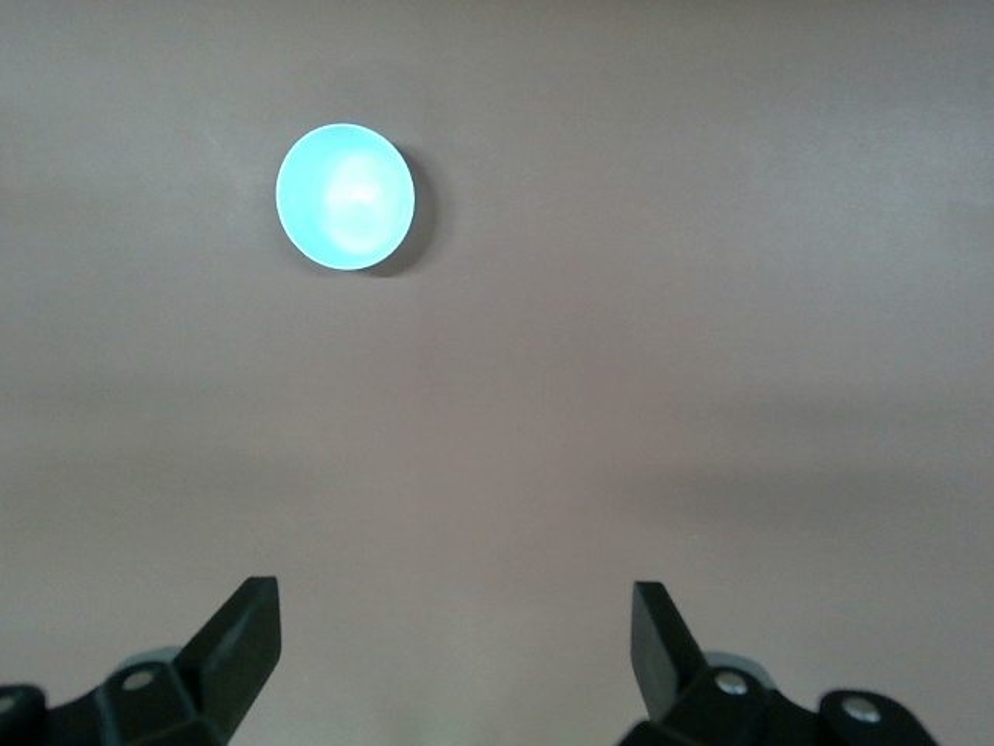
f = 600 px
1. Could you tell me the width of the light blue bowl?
11.9 centimeters
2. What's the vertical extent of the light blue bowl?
3.2 centimeters
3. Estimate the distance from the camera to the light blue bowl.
54.7 centimeters
